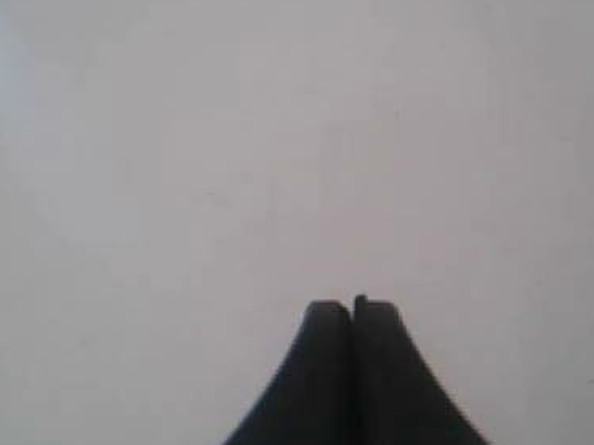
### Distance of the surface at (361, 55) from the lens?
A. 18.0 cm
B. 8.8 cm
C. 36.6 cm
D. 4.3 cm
C.

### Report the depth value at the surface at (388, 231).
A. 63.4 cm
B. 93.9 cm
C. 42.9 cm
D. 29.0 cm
D.

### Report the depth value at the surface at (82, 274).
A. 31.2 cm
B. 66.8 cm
A.

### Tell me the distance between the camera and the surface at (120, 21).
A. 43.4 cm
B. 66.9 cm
A.

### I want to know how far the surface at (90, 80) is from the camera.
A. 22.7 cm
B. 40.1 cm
B.

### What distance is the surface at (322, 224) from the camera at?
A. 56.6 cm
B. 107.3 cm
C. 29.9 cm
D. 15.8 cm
C.

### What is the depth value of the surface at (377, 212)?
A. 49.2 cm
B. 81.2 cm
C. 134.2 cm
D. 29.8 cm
D.

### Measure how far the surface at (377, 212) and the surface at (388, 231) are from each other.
1.1 cm.

